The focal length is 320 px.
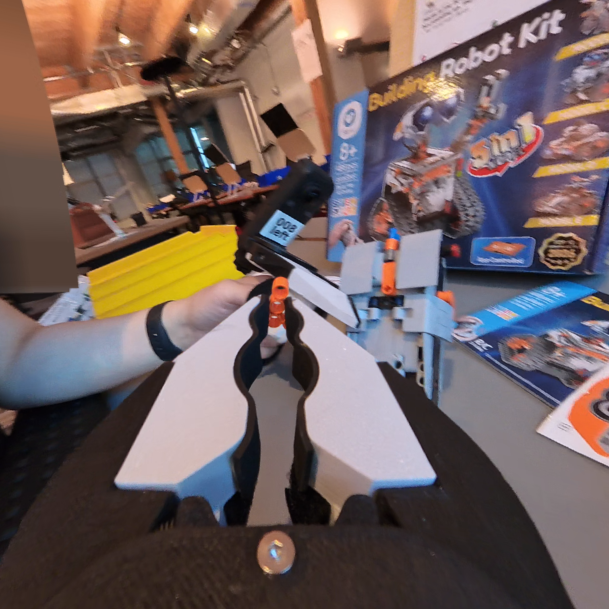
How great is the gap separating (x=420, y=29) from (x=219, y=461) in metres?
0.586

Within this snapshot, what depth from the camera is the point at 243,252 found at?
33.3 centimetres

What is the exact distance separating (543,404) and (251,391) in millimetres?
225

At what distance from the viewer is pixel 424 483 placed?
0.208ft

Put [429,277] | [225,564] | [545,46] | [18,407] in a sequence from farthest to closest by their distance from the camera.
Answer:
[18,407]
[545,46]
[429,277]
[225,564]

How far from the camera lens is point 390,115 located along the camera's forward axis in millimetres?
423

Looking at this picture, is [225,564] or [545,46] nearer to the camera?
[225,564]

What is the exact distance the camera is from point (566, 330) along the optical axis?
10.40 inches

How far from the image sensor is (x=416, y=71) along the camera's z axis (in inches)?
15.54

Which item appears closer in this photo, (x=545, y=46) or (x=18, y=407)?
(x=545, y=46)

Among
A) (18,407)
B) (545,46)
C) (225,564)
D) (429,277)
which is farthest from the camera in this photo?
(18,407)

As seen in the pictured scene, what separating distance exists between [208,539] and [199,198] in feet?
16.955

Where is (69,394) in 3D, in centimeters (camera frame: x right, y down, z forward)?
(-26.2, 10.0, 33.3)

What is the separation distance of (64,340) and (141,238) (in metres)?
1.498

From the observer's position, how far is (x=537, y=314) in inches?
11.35

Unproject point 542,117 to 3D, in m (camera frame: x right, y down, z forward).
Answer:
(0.202, -0.159, 0.309)

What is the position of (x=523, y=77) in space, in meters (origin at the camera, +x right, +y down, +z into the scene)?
(0.191, -0.199, 0.319)

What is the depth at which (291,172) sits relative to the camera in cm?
30.7

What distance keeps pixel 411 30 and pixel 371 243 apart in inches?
16.61

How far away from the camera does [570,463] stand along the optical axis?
17.5 cm

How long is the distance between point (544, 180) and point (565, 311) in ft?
0.384

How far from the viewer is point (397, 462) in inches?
2.63
